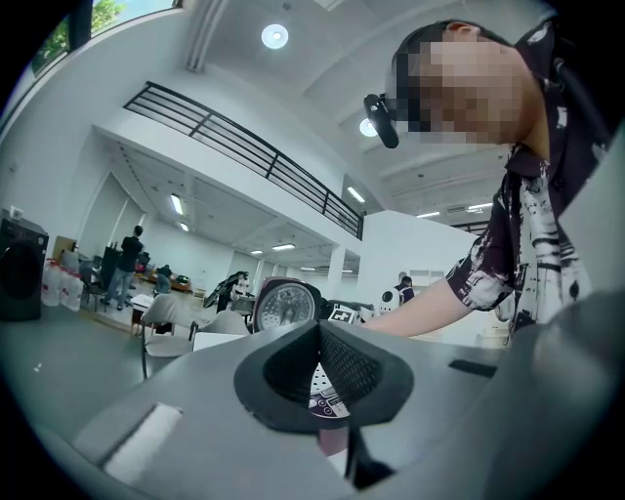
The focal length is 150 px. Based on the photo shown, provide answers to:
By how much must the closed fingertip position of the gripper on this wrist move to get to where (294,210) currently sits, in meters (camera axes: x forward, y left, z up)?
(2.645, 0.393, 0.777)

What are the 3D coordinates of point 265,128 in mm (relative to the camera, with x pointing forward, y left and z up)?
(2595, 1071, 2603)

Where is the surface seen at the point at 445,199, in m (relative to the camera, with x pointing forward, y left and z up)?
(5.288, -6.034, 2.236)

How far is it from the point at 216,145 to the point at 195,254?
4905 mm

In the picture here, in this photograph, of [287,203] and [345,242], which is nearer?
[287,203]

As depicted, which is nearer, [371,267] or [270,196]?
[270,196]

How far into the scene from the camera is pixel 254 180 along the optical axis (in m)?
2.237

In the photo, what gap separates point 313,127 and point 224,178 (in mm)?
3100

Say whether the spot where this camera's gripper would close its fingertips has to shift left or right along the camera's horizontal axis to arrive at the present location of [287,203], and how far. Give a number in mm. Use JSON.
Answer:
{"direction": "left", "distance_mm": 510}

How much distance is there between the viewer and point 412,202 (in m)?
6.313

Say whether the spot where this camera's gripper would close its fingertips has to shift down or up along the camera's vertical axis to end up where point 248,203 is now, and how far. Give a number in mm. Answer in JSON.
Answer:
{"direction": "up", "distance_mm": 973}

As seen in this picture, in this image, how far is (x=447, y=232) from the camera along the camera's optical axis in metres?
2.576

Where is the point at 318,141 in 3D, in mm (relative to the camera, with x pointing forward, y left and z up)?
(3542, -117, 2953)

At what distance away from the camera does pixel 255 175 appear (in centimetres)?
224.8

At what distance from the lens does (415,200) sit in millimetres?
6138

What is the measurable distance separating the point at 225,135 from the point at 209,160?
0.758m

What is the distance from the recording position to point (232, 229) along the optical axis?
443.0 centimetres

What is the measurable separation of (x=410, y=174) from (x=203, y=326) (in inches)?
286.43

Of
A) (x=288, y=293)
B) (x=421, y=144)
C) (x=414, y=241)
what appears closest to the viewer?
(x=288, y=293)

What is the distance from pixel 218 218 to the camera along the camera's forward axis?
3.762 meters

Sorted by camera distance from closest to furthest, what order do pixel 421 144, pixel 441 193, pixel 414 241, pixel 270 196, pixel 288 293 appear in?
pixel 288 293, pixel 270 196, pixel 414 241, pixel 421 144, pixel 441 193

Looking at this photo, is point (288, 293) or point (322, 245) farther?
point (322, 245)

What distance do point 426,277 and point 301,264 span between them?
4916mm

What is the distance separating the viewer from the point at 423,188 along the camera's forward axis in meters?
5.331

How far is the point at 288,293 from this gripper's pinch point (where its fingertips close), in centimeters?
43.9

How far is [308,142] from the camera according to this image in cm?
340.1

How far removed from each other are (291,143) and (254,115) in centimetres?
105.1
